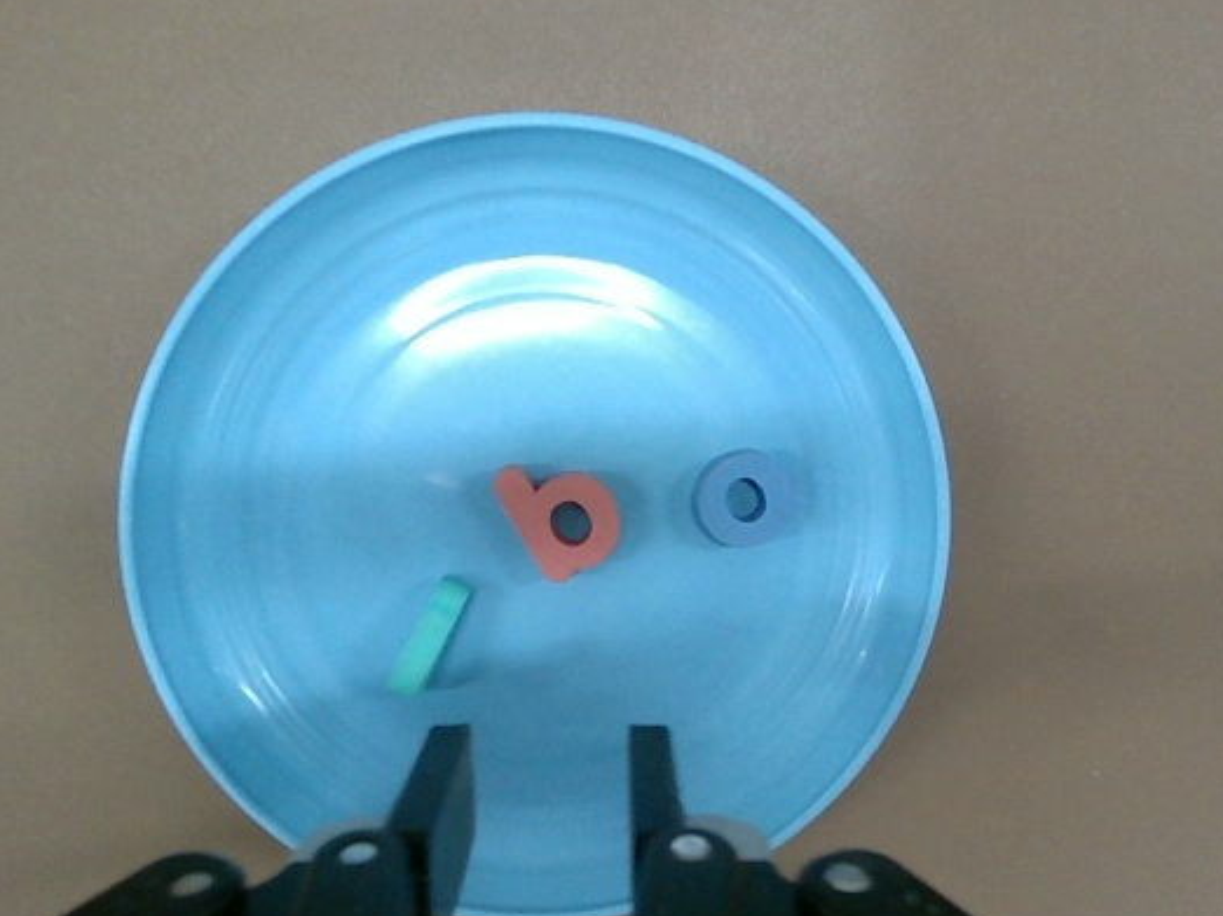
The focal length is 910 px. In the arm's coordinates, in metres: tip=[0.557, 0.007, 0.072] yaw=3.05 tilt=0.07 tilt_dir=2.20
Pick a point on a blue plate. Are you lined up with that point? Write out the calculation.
Blue plate: pixel (272, 427)
Going straight down, the gripper lands at: (551, 632)
Gap right in the picture ≈ -0.067 m
Gap up in the picture ≈ 0.056 m
Picture right, in the arm's axes = (cos(yaw), sin(yaw)) = (cos(3.05), sin(3.05)) = (-0.996, 0.091)
Picture up, in the arm's axes = (-sin(yaw), cos(yaw)) = (-0.091, -0.996)
Move = gap right * picture right + gap up * picture up = -0.067 * (-0.996, 0.091) + 0.056 * (-0.091, -0.996) = (0.062, -0.062) m
New position = tip + move = (0.557, 0.007) + (0.062, -0.062) = (0.619, -0.055) m
Length of the move = sqrt(0.062^2 + (-0.062)^2) = 0.088 m
Lined up (within 0.02 m)? 0.088 >= 0.02, so no
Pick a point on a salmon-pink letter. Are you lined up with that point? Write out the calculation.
Salmon-pink letter: pixel (554, 523)
Going straight down, the gripper lands at: (551, 632)
Gap right in the picture ≈ 0.001 m
Gap up in the picture ≈ 0.029 m
Picture right, in the arm's axes = (cos(yaw), sin(yaw)) = (cos(3.05), sin(3.05)) = (-0.996, 0.091)
Picture up, in the arm's axes = (-sin(yaw), cos(yaw)) = (-0.091, -0.996)
Move = gap right * picture right + gap up * picture up = 0.001 * (-0.996, 0.091) + 0.029 * (-0.091, -0.996) = (-0.004, -0.029) m
New position = tip + move = (0.557, 0.007) + (-0.004, -0.029) = (0.553, -0.022) m
Length of the move = sqrt((-0.004)^2 + (-0.029)^2) = 0.029 m
Lined up (within 0.02 m)? 0.029 >= 0.02, so no
